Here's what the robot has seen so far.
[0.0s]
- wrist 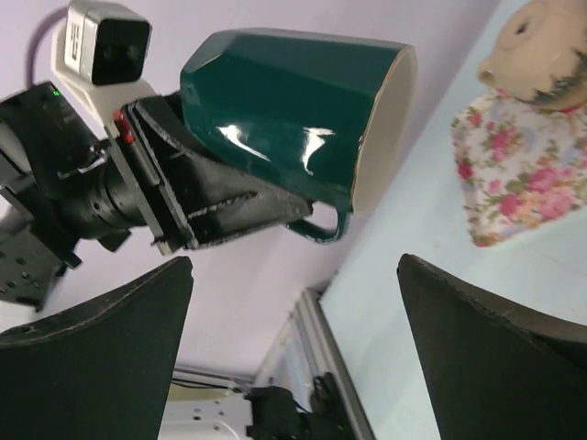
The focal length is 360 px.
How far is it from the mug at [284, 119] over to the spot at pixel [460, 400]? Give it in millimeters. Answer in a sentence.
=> It comes to 122 mm.
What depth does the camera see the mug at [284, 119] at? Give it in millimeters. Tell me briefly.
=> 157 mm, roughly.
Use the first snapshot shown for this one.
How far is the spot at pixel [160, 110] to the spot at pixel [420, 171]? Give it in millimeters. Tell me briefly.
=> roughly 436 mm
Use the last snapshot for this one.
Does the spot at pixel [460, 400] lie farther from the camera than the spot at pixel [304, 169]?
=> No.
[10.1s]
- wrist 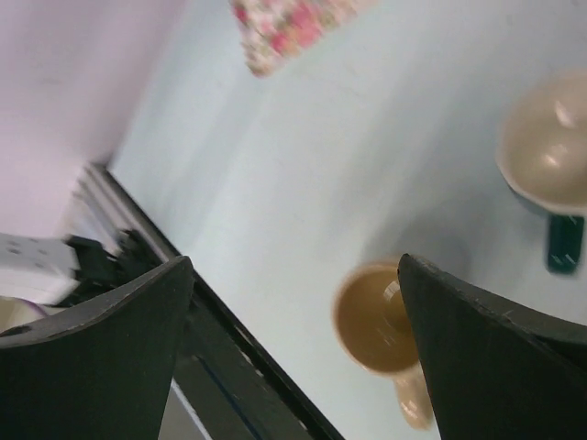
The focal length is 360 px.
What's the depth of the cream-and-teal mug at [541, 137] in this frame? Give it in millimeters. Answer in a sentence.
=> It's roughly 222 mm from the lens.
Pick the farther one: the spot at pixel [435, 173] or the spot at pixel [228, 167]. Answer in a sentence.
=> The spot at pixel [228, 167] is more distant.
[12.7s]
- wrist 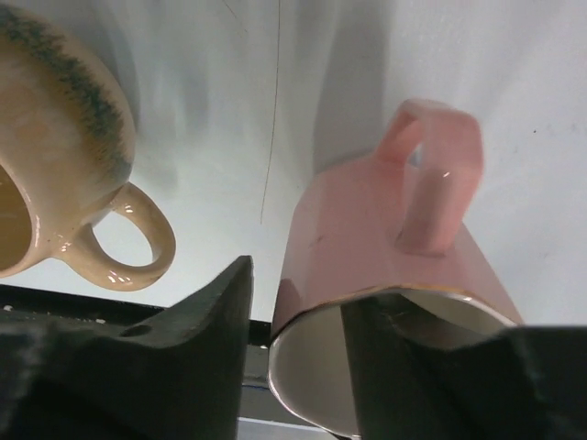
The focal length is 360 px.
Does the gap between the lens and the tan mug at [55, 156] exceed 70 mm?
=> Yes.
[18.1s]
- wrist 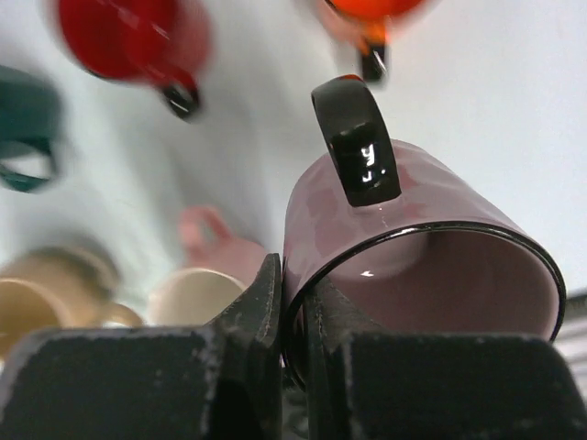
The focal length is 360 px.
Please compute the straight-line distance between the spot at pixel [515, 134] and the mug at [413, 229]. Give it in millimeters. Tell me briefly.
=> About 271 mm, straight-line.
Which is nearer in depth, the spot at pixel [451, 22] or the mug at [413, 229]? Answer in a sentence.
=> The mug at [413, 229] is closest.
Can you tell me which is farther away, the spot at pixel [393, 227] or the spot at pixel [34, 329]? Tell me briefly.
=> the spot at pixel [34, 329]
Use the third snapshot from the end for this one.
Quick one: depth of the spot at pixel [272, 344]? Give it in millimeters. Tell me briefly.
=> Maybe 425 mm.
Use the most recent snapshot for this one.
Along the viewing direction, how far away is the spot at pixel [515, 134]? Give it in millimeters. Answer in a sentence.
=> The camera is 305 mm from the spot at pixel [515, 134].
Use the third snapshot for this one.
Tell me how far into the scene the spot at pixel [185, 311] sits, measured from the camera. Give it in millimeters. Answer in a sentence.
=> It's roughly 89 mm from the lens.
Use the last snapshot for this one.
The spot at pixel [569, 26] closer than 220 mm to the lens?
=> No.
